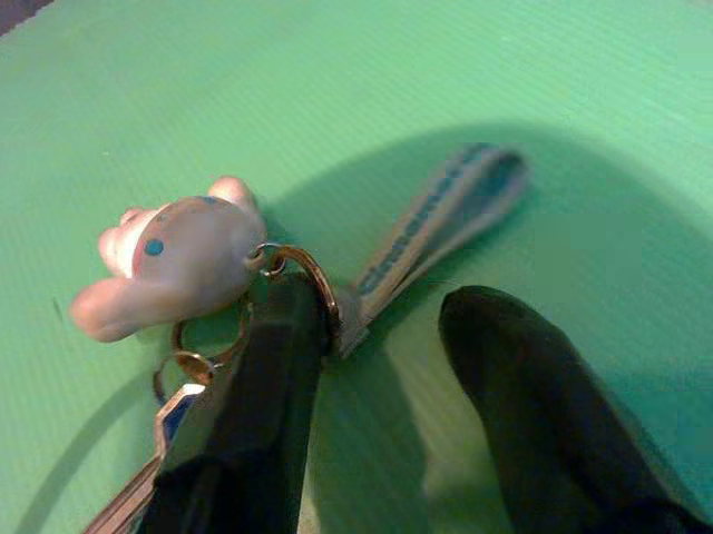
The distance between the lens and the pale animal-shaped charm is 3.9 in.
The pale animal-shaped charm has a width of 1.1 in.
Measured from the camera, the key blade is 4.0 in away.
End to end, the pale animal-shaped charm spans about 1.7 in.
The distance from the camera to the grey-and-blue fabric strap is 4.1 in.
